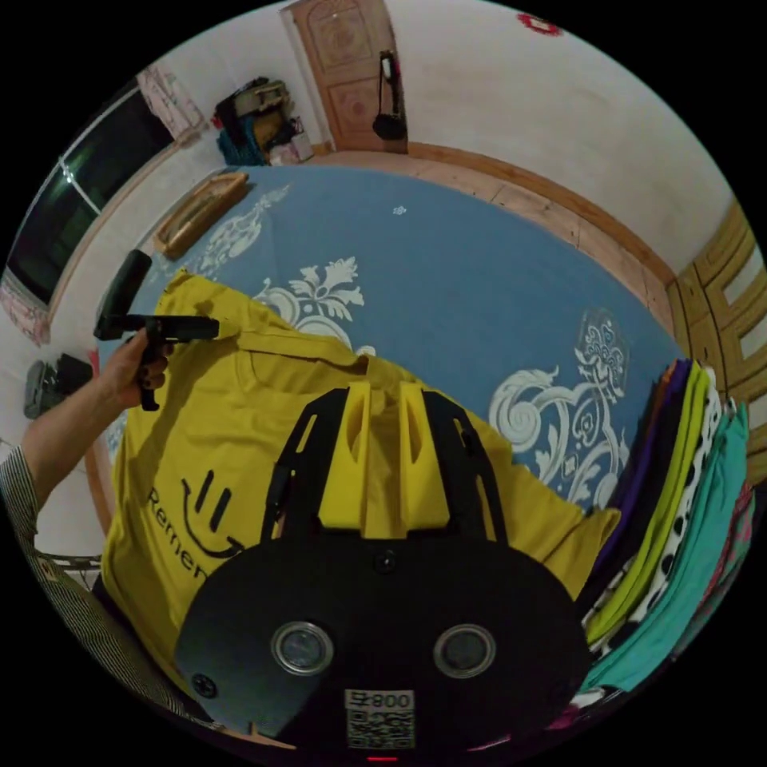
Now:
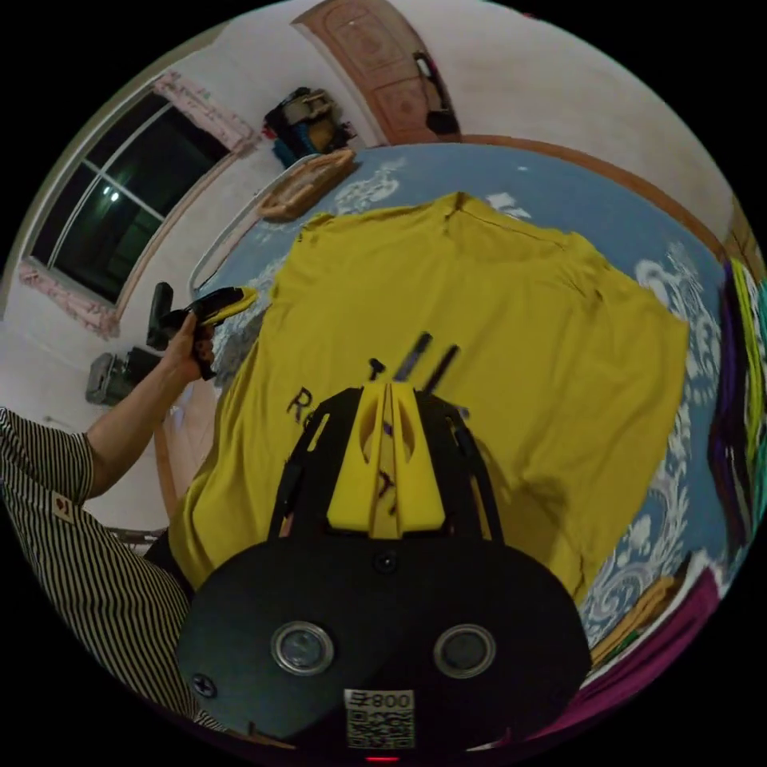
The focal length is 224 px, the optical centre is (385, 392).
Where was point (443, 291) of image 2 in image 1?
[235, 423]
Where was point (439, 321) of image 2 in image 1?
[228, 460]
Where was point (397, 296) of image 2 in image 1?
[204, 418]
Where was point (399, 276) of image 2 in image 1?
[208, 391]
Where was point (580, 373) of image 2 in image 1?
hidden
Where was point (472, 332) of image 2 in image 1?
[250, 480]
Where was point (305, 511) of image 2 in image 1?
on the gripper
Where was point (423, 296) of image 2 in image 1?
[220, 425]
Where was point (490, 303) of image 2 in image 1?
[268, 448]
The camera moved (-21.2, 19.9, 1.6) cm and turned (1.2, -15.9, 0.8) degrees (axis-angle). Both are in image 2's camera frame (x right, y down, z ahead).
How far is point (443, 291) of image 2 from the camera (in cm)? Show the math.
Same point in image 1: (235, 423)
Lens distortion: too large to triangulate
Estimated depth ~ 30.3 cm
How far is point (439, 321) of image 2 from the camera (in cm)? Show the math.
Same point in image 1: (228, 460)
Lens distortion: too large to triangulate
Estimated depth ~ 29.2 cm
